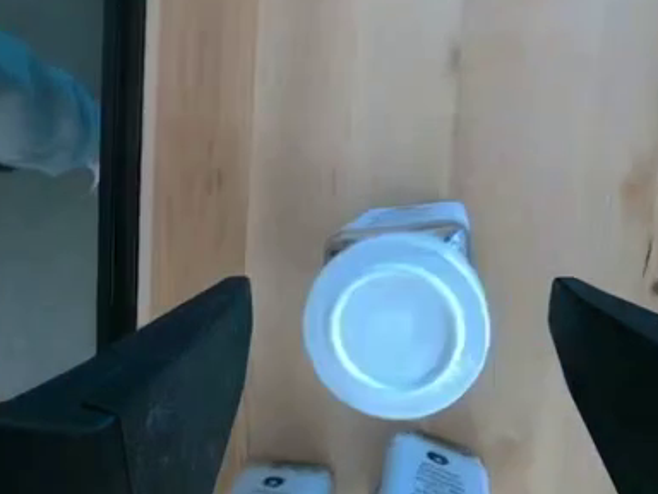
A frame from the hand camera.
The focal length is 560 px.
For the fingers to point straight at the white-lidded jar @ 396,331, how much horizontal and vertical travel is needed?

Left 0.0 centimeters, then down 1.7 centimeters.

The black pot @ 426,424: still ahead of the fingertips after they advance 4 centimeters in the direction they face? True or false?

The camera can't see the black pot from here.

